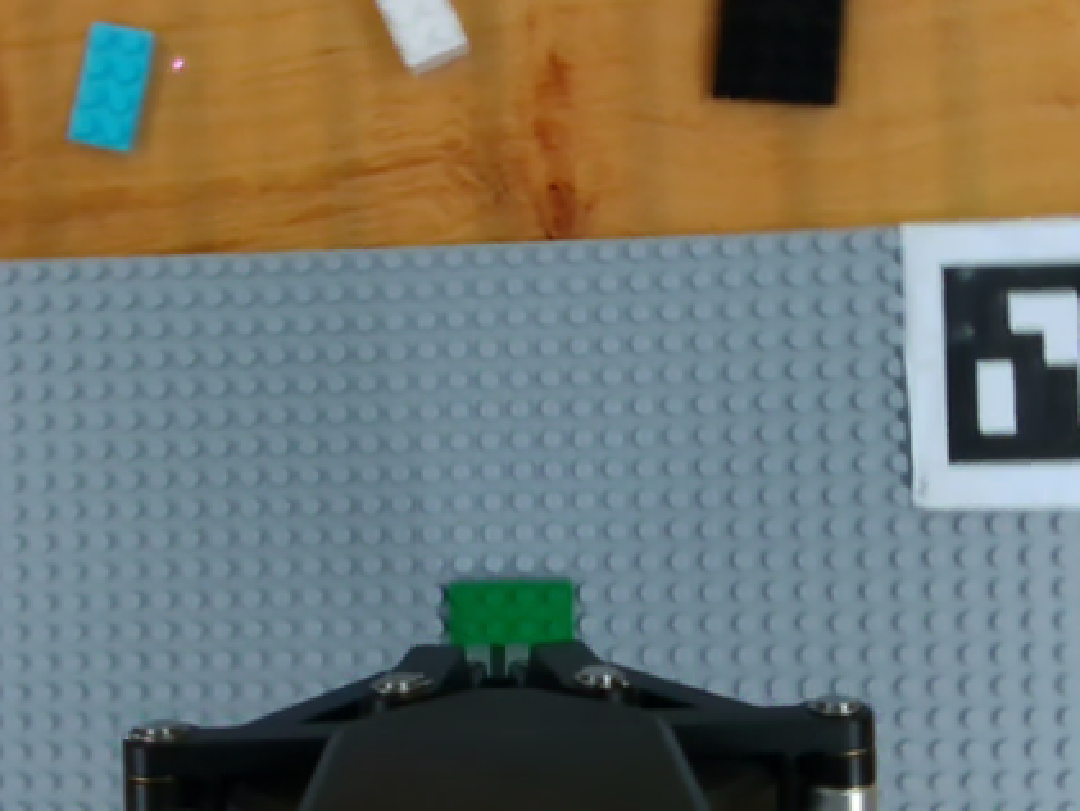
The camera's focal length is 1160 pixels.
Operator: In standard image pixel coordinates, would the check x(the blue brick at (114, 83)) < x(the grey baseplate) pass?
A) yes B) no
Robot: A
Operator: If x increases rightward in the image, is the image x of the grey baseplate minus the image x of the blue brick at (114, 83) positive or negative?
A) positive B) negative
Robot: A
Operator: When handing tools across in bottom-to-top image order, which of the grey baseplate or the blue brick at (114, 83) passes over last?
A) the blue brick B) the grey baseplate
Robot: A
